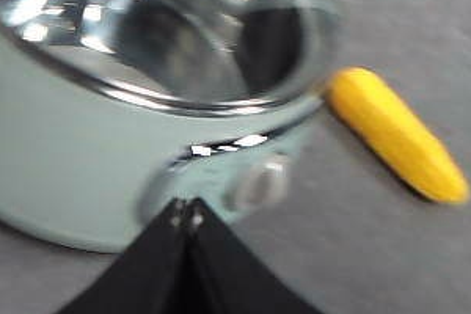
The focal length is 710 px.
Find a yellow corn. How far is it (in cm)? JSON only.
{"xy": [365, 101], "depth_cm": 57.2}
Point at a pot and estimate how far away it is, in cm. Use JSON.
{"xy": [109, 52], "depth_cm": 52.8}
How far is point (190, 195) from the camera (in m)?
0.354
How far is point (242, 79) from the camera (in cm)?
48.9
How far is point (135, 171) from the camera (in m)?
0.338
